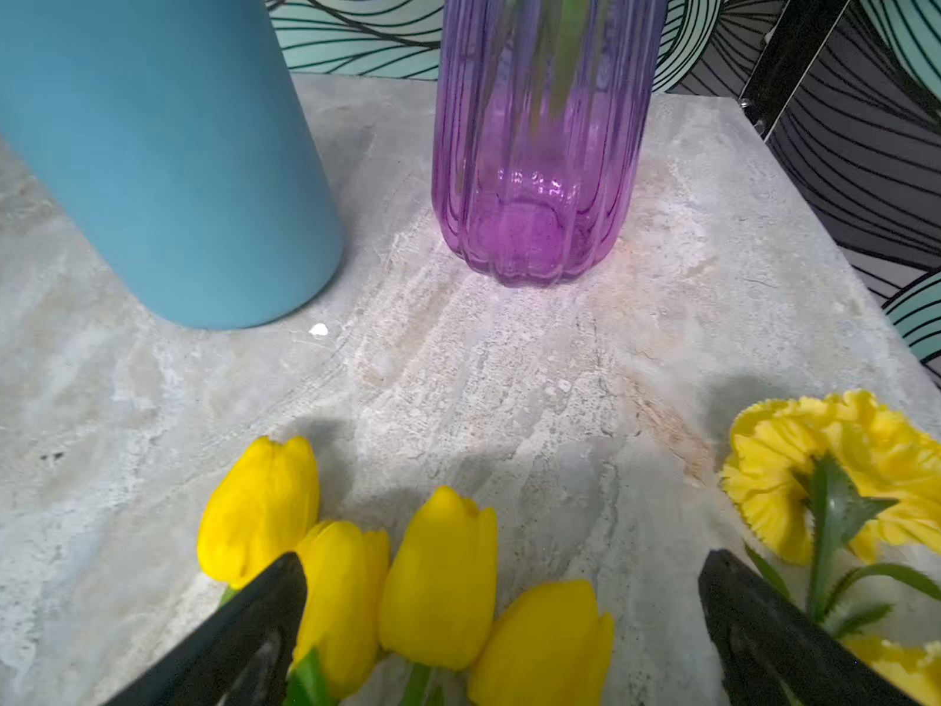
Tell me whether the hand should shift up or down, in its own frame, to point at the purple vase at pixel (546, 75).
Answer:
up
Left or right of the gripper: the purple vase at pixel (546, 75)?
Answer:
right
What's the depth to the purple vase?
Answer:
roughly 15.4 cm
